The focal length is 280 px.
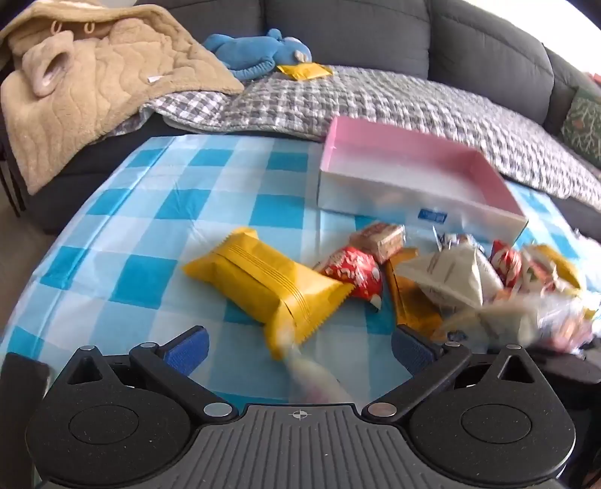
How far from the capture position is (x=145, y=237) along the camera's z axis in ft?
0.86

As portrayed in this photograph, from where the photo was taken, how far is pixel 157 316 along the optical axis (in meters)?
0.20

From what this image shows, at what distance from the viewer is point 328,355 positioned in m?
0.17

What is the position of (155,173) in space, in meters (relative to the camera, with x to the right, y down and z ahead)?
(-0.208, -0.124, 0.350)

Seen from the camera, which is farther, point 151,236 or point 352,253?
point 151,236

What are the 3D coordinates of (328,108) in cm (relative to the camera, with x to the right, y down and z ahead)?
(4.3, -23.8, 39.6)

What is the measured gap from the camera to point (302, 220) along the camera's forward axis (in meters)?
0.26

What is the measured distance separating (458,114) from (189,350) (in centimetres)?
54.9

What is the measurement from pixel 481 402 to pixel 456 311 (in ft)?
0.38

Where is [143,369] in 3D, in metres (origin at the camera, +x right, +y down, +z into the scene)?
(-0.050, 0.035, 0.075)

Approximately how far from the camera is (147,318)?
0.20 meters

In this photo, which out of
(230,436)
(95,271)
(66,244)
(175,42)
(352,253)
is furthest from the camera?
(175,42)

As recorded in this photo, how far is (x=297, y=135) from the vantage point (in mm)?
390

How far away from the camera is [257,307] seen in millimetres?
171

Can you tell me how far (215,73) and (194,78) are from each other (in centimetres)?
5.7

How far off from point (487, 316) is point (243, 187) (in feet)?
0.89

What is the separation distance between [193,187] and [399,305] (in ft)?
0.88

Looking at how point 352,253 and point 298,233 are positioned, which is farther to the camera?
point 298,233

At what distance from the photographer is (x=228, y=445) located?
1.90 inches

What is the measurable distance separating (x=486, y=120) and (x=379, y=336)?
492 millimetres

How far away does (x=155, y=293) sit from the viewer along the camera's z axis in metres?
0.21

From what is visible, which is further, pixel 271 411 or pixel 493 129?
pixel 493 129

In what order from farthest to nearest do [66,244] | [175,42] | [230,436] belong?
[175,42] → [66,244] → [230,436]
